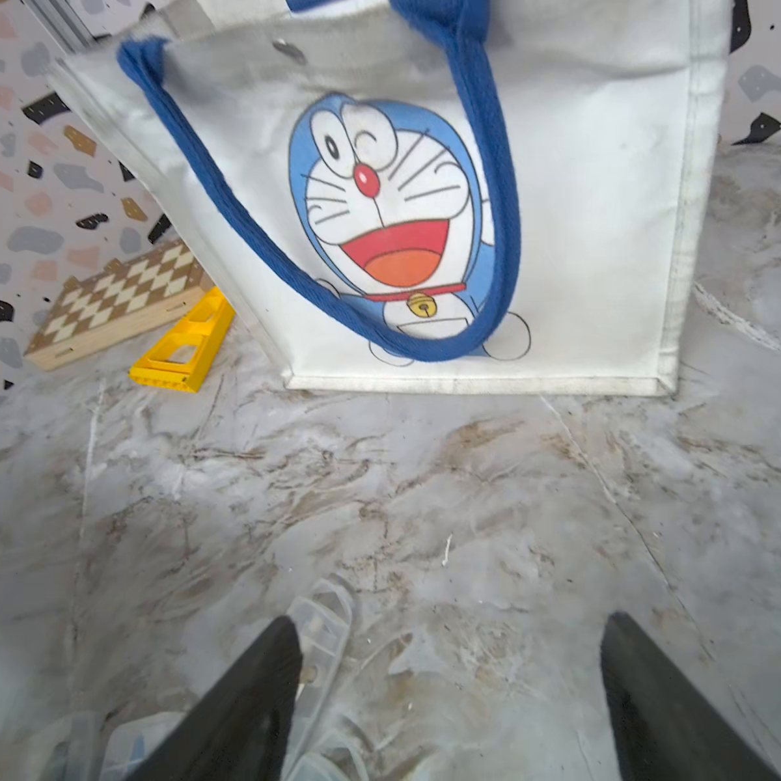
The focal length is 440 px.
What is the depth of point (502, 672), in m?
0.226
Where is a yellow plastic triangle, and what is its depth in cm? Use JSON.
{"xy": [198, 332], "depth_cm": 47.4}
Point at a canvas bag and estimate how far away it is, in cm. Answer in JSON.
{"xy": [424, 174], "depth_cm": 22.0}
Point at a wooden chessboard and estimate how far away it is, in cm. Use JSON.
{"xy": [142, 294], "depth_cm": 51.9}
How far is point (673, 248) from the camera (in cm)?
22.0
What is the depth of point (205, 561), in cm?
31.8
